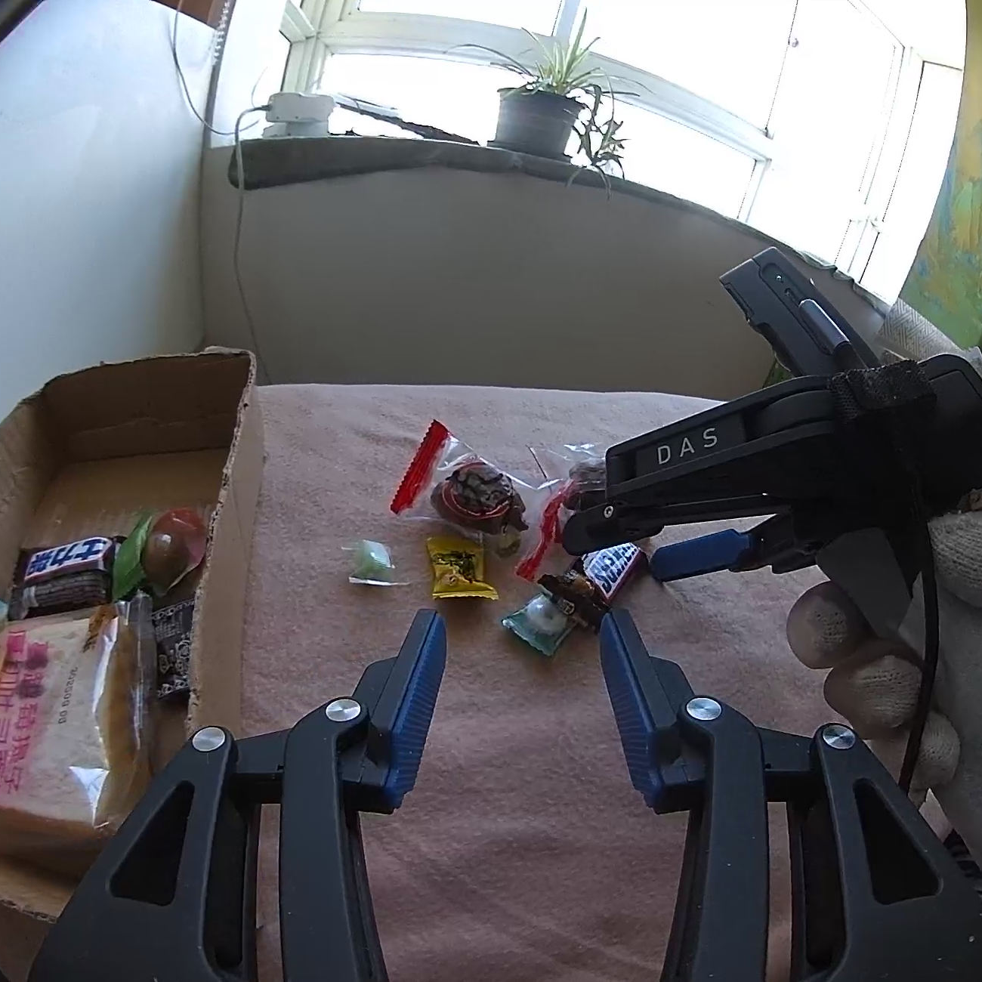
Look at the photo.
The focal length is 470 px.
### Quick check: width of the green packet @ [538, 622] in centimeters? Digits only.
2.4

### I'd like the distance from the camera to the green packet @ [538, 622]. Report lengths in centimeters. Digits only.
20.1

